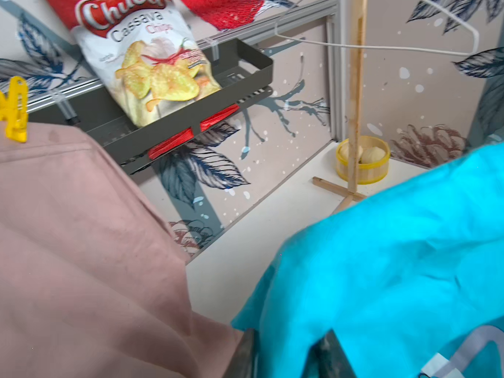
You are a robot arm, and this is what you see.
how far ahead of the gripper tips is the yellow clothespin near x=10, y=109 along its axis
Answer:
approximately 15.7 centimeters
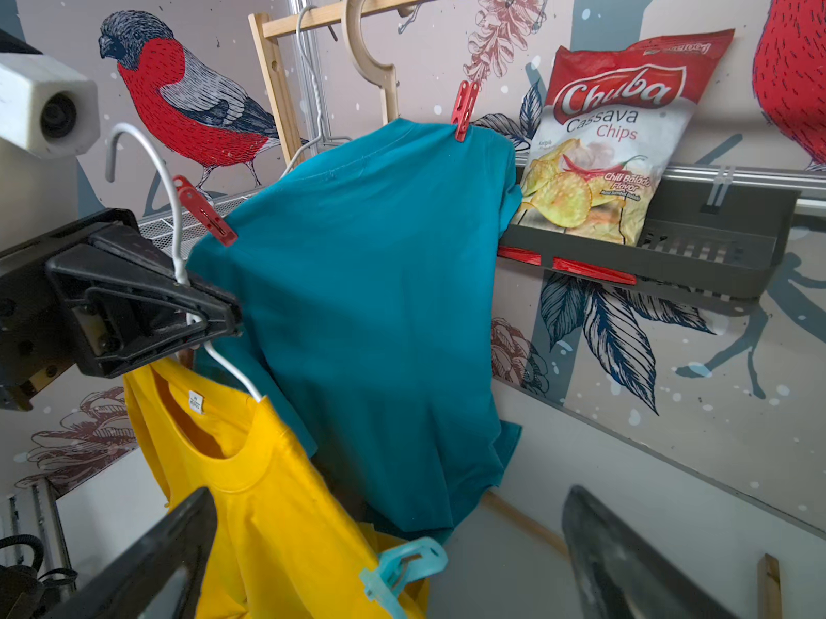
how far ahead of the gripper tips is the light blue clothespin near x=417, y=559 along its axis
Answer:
approximately 3.4 centimeters
